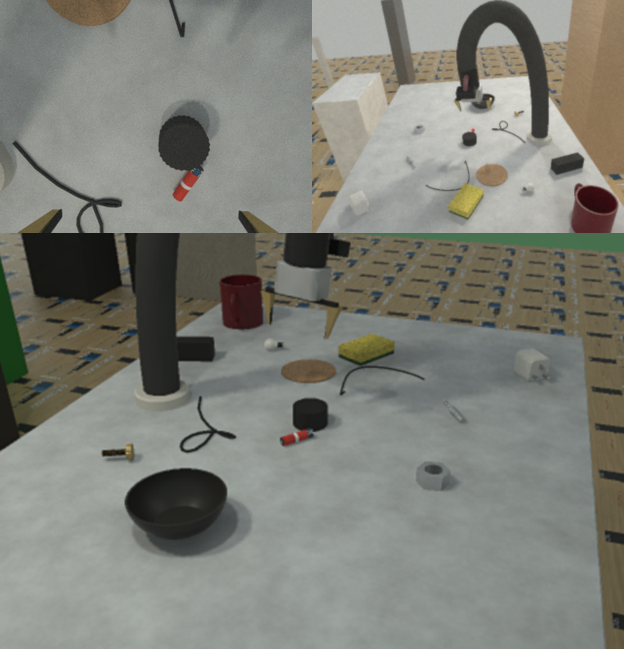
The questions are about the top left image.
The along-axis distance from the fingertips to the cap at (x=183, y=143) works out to four inches.
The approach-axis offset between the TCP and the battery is five inches.
